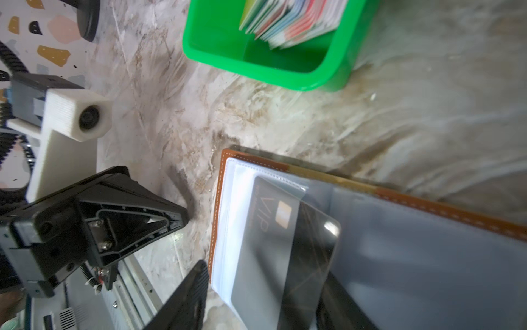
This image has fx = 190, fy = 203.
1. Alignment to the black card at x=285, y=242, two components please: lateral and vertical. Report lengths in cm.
1.2 cm to the right, 1.5 cm up
